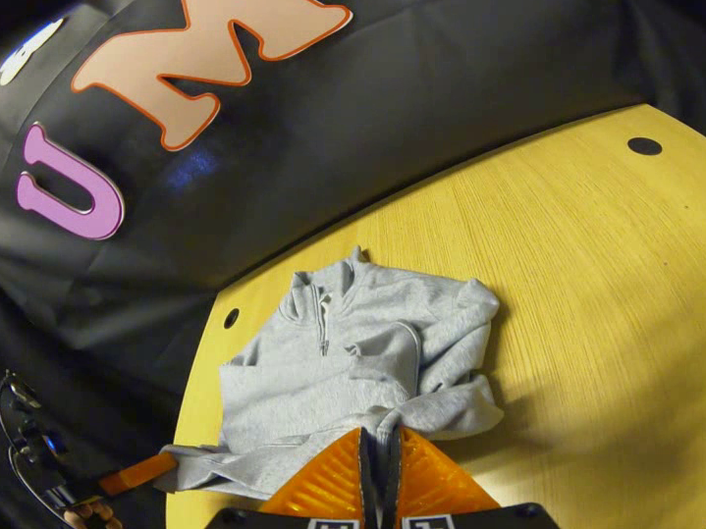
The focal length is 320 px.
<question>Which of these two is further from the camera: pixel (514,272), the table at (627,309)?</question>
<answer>pixel (514,272)</answer>
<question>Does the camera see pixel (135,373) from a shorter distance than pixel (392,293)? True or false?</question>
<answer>false</answer>
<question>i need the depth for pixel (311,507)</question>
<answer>about 2.8 inches</answer>
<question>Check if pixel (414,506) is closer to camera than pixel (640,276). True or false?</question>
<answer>true</answer>
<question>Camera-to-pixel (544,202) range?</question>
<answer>about 14.1 inches</answer>
